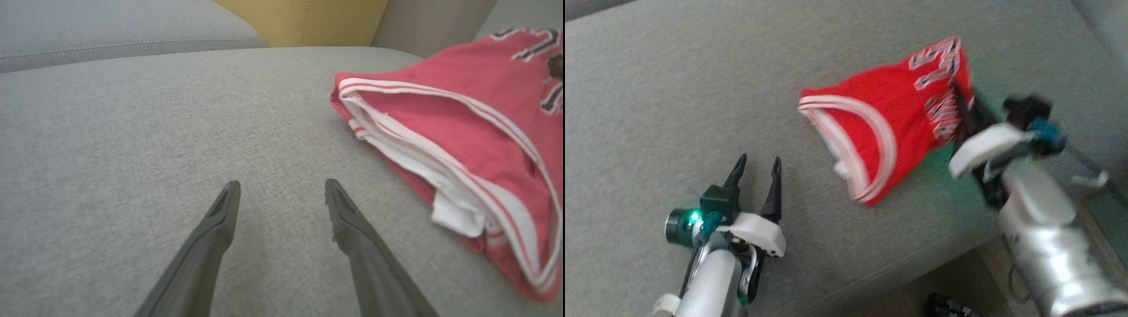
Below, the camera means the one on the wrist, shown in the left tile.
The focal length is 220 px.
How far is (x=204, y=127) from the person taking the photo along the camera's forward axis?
15.0 cm

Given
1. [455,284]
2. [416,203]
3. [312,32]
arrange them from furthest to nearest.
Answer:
1. [312,32]
2. [416,203]
3. [455,284]

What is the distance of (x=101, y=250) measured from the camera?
87mm

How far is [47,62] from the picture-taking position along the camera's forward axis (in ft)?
1.011

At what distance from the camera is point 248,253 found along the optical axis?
0.320 ft

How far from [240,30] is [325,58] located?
285 millimetres

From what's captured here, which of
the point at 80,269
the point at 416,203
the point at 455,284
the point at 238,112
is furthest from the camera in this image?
the point at 238,112

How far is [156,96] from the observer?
0.169 meters

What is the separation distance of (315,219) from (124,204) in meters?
0.095

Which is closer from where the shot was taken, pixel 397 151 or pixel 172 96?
pixel 397 151

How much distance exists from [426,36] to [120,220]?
73.2cm

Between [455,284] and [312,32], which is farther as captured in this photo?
[312,32]

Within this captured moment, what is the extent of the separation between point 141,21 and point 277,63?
0.327 metres

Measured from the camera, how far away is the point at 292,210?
0.116 m

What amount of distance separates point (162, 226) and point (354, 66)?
30.5 centimetres

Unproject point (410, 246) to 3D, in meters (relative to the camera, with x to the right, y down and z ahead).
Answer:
(0.071, 0.043, 0.116)

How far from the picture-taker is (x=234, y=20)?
1.686 feet

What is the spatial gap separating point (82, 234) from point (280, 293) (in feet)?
0.292

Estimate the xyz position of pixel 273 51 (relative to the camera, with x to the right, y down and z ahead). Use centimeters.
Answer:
(-1.1, -16.5, 30.5)

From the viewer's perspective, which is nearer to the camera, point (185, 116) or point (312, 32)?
point (185, 116)

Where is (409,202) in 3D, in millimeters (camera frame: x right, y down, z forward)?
(82, 22, 137)

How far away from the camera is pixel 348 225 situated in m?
0.076

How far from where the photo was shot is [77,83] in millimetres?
173
